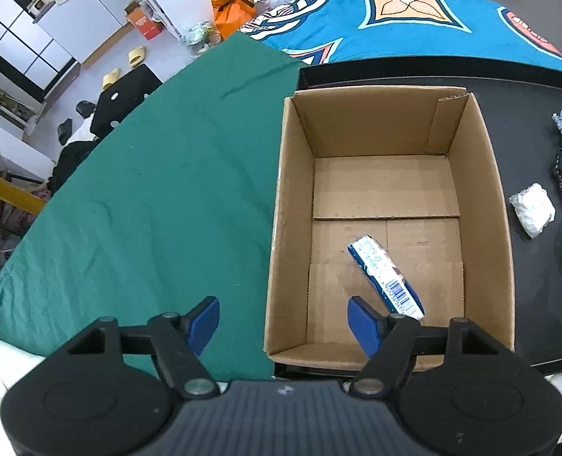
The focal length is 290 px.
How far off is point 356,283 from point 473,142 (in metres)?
0.145

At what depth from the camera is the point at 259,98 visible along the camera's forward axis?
1.170ft

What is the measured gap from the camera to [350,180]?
262 millimetres

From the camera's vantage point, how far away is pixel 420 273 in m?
0.218

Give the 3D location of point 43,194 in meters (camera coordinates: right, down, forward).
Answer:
(-1.174, -0.168, 1.065)

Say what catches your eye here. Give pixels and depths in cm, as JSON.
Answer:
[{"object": "cardboard box", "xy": [497, 222], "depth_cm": 14.3}, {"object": "tissue pack", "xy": [384, 279], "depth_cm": 17.6}]

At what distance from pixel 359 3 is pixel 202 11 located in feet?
3.655

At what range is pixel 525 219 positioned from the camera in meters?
0.189

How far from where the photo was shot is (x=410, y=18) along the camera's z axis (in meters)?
0.323

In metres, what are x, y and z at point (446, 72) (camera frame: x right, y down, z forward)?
(0.194, -0.185, 0.265)

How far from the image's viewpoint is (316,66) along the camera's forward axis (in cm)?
30.2

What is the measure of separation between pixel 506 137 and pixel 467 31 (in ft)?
0.674

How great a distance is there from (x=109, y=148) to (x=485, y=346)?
556 millimetres

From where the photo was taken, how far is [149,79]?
91.9cm

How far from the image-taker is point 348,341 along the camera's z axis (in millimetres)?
219

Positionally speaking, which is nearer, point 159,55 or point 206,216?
point 206,216

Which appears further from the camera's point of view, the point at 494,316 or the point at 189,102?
the point at 189,102

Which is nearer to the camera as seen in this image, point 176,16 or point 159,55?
point 176,16
